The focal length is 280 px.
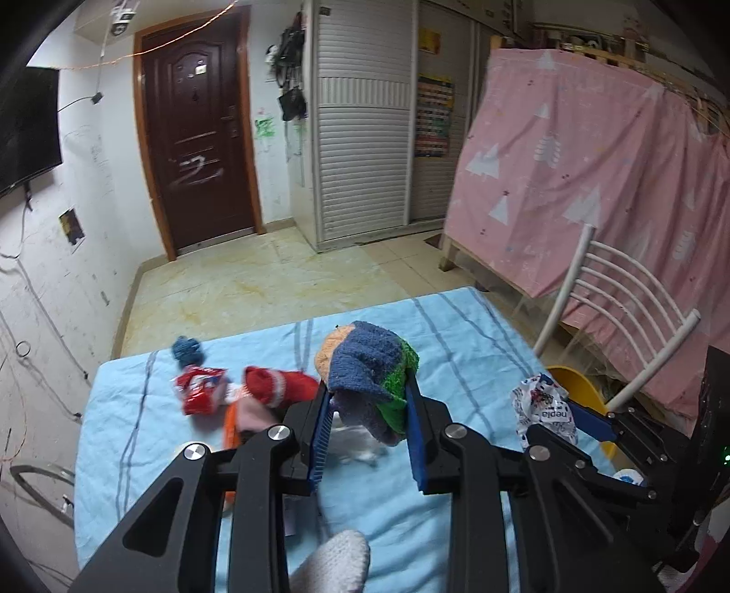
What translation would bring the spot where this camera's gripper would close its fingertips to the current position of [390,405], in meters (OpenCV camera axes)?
(0.009, -0.001, -0.034)

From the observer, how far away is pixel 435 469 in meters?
0.07

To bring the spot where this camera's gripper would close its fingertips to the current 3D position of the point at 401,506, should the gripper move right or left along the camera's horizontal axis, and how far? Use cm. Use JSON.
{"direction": "right", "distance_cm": 2.9}

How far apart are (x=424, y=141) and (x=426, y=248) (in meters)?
0.86

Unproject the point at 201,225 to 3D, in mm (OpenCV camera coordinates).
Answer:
(-1395, -720, 1994)

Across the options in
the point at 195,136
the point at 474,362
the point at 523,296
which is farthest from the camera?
the point at 195,136

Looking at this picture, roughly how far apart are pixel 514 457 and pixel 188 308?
6.105 feet

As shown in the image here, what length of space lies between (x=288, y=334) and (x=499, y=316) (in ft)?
0.94

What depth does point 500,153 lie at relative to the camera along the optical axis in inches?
47.02

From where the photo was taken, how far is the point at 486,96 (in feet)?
3.74

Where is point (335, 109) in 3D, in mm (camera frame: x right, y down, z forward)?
(-190, -1236, 1388)

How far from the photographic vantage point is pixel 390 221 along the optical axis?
2125 mm

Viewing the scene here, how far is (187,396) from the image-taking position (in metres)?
0.23

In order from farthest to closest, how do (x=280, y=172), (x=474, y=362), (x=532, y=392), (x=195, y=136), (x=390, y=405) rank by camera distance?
(x=280, y=172), (x=195, y=136), (x=474, y=362), (x=532, y=392), (x=390, y=405)

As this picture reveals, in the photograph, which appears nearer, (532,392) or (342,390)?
(342,390)

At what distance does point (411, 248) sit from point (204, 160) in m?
1.80

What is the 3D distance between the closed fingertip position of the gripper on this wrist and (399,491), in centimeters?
13.7

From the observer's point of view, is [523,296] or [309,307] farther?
[309,307]

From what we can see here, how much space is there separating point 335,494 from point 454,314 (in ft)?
0.88

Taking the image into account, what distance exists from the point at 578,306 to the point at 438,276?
0.95 m

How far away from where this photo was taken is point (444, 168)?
2076mm

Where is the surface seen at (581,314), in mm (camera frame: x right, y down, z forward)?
(985, 15, 1013)

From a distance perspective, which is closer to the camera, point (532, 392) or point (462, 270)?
point (532, 392)

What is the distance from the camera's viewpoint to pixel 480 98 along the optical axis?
1.72 metres

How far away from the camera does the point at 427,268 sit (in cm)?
188.1

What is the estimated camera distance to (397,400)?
9.6cm

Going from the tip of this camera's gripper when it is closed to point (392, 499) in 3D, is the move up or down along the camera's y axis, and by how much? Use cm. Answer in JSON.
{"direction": "down", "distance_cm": 12.1}
